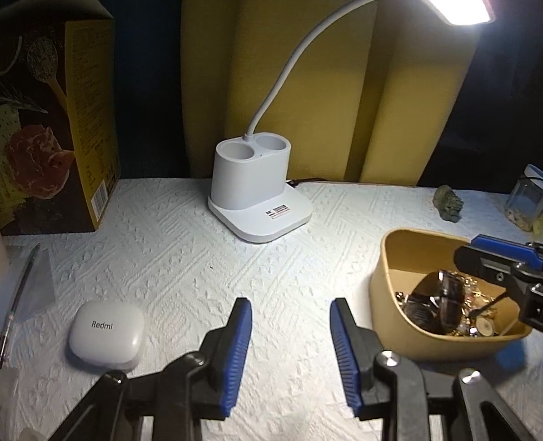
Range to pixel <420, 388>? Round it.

From where the picture was taken, pixel <420, 388> is about 2 inches away.

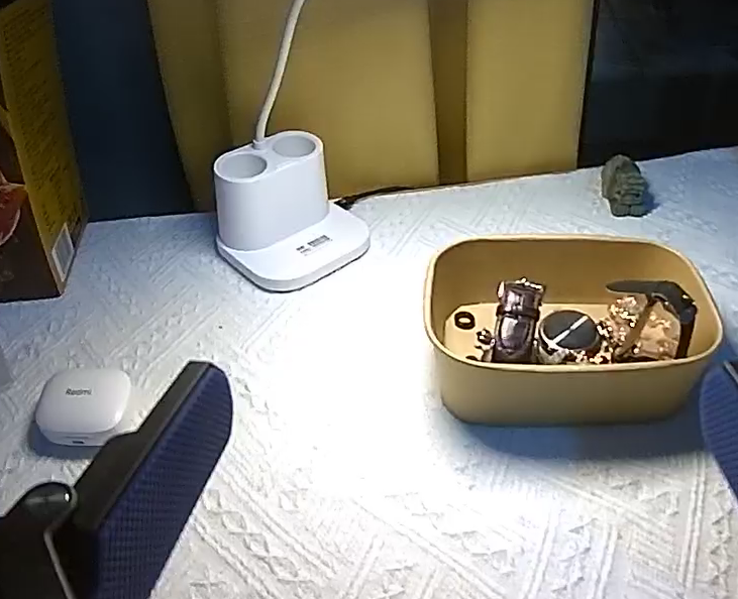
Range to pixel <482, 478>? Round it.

From where the picture was taken, pixel <482, 478> is about 12 inches away.

